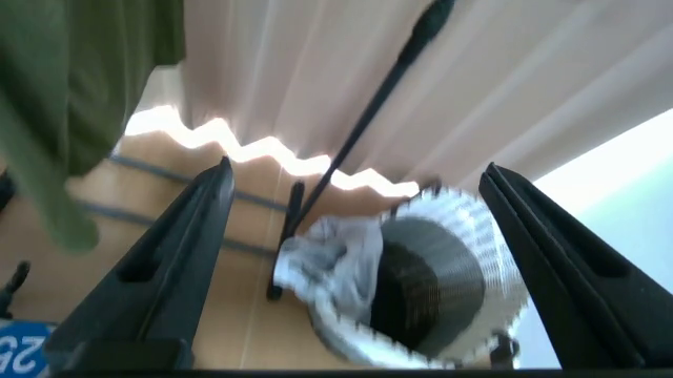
For this image, is the camera closer to point <297, 36> or not, when compared with point <566, 197>? (Y/N)
=> Y
How far into the scene is point <425, 314>, counting from the camera?
=> 98.9 cm
How far does the camera sit from point <166, 85>?
=> 86.8 cm
